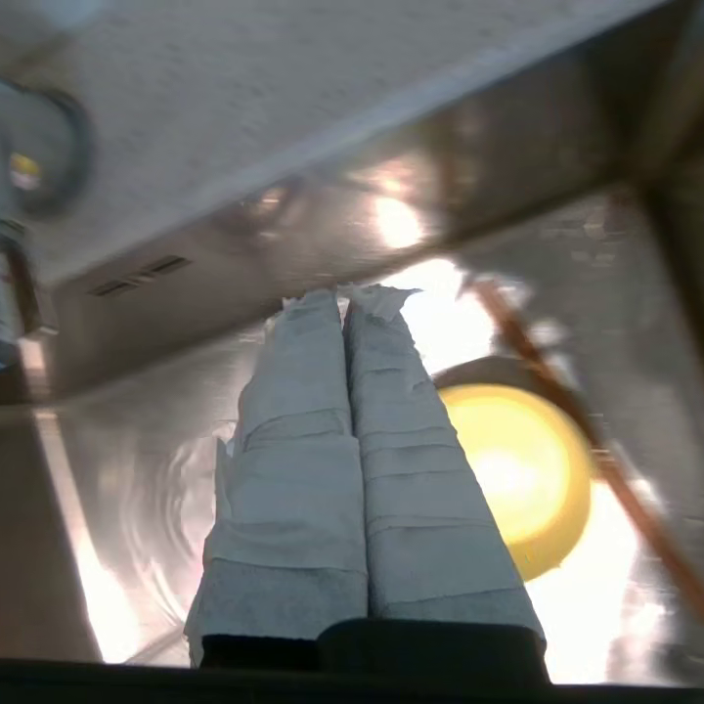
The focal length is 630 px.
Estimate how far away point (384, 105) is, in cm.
21.7
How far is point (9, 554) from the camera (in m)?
0.48
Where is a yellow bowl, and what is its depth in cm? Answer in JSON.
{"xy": [529, 453], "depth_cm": 39.1}
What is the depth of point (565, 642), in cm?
38.8
